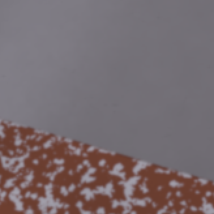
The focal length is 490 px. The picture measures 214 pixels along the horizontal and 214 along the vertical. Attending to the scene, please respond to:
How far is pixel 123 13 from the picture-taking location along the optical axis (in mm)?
1241

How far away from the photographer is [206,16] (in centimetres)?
118.4

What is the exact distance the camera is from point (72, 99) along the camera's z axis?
1112mm

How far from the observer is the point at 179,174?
0.832 feet

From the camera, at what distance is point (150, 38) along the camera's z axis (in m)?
1.176
